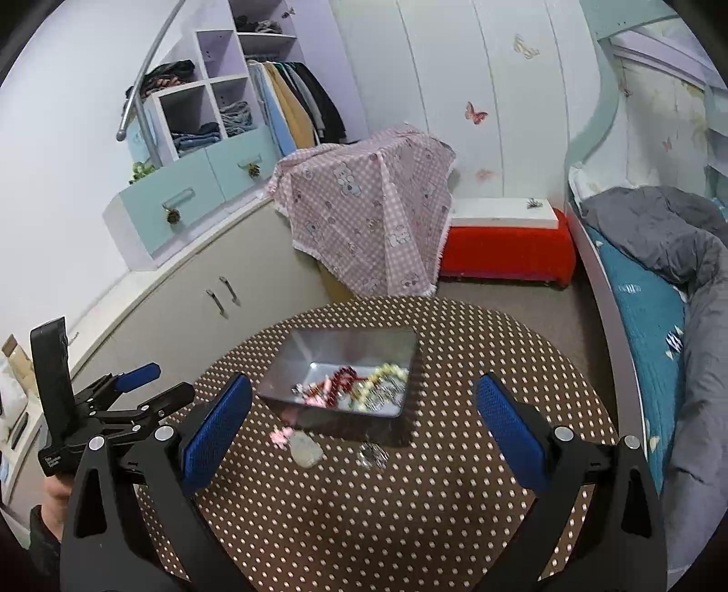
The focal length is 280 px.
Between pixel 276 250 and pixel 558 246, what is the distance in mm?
1275

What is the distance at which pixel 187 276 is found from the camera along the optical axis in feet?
2.439

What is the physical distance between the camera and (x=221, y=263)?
2.818 feet

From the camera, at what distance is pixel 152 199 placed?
675 mm

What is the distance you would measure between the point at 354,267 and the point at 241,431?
2.992ft

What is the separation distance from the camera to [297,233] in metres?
1.132

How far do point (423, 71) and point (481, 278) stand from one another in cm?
119.0

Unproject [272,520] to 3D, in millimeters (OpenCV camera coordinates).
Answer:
(-85, 210, 194)

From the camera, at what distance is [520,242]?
1.173 metres

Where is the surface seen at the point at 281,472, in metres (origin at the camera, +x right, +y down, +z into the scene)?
(-0.082, 0.176, 0.237)

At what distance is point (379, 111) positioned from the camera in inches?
52.70

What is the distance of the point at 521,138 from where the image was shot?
1.130m

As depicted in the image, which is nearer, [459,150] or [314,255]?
[314,255]

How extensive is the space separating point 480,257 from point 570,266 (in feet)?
1.590

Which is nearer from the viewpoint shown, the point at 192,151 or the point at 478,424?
the point at 478,424

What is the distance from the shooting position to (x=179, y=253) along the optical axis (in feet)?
2.560

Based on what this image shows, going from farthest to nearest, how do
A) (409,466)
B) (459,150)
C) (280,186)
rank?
(459,150) > (280,186) > (409,466)

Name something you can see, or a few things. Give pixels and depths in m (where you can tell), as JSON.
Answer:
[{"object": "metal tin", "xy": [345, 350], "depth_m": 0.310}, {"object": "red bench", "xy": [508, 253], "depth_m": 1.239}, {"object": "bed", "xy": [655, 291]}, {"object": "matt dotted cloth table cover", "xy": [455, 491], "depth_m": 0.186}, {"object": "pink charm", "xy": [280, 434], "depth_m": 0.269}, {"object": "pink checked cloth", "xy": [368, 218], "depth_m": 0.985}]
